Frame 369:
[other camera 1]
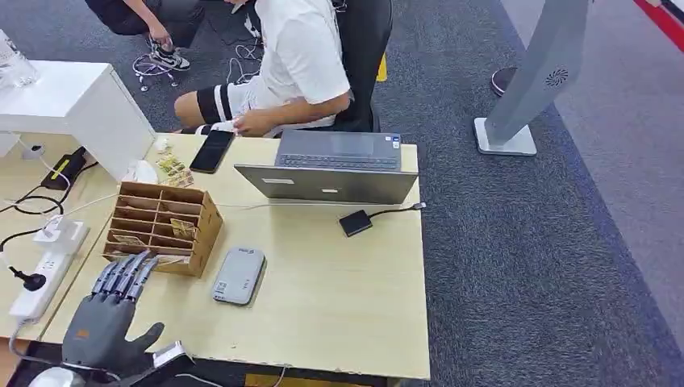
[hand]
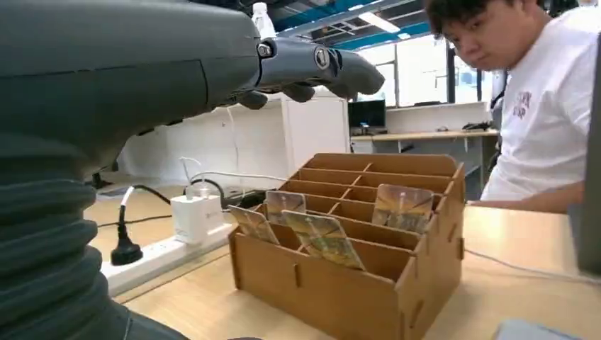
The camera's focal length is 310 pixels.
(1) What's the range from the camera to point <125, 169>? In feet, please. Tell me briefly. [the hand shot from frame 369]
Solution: About 4.9 ft.
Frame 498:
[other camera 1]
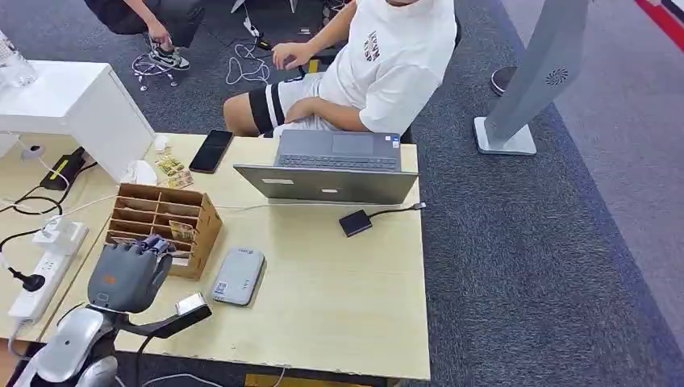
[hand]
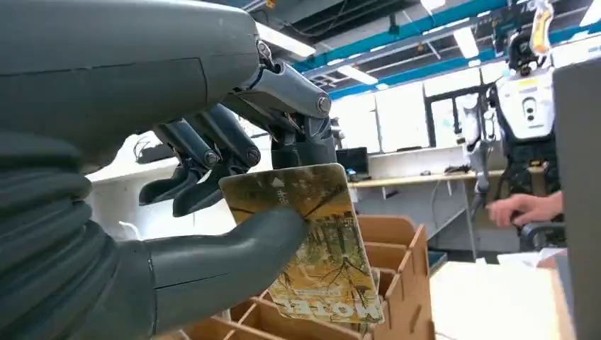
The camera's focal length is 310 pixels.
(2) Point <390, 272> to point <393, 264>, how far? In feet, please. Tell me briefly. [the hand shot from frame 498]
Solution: Close to 0.1 ft.
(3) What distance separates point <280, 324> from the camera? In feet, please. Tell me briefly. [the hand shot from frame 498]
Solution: Depth: 0.8 ft.
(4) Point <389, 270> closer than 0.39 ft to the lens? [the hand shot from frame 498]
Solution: No.
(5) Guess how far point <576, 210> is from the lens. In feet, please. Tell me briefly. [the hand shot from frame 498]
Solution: Roughly 0.9 ft from the viewpoint.
